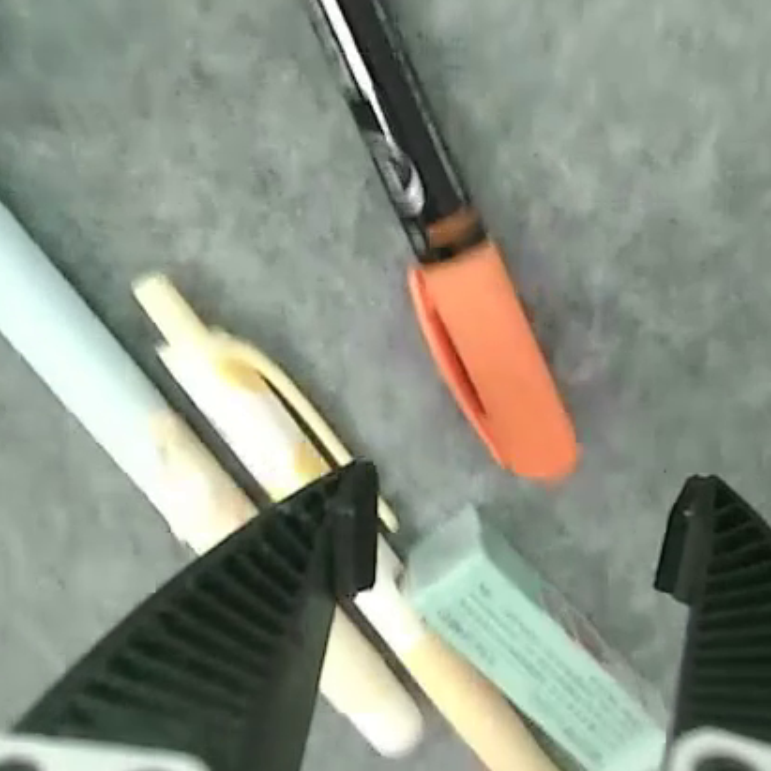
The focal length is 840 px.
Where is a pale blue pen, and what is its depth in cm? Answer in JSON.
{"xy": [34, 304], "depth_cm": 12.4}
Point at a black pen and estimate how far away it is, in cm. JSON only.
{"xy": [417, 205], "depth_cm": 12.1}
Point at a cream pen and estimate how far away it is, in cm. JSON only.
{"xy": [267, 447], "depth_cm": 13.2}
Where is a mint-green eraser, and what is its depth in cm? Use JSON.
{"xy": [529, 655], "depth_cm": 14.2}
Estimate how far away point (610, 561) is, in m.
0.154
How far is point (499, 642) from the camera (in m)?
0.141
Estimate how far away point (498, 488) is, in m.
0.148
